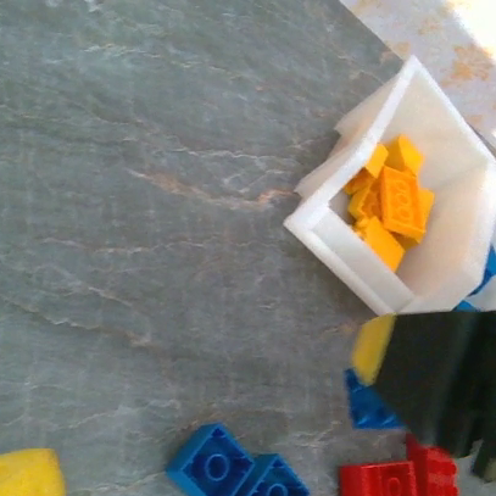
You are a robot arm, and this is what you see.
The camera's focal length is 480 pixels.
The hollow blue brick at (371, 413) lies to the gripper's right.
The lateral offset of the orange brick at (400, 200) from the gripper fingertips is three inches right.
In the pointing direction, the distance still to close between the jaws and the hollow blue brick at (371, 413) is six inches.
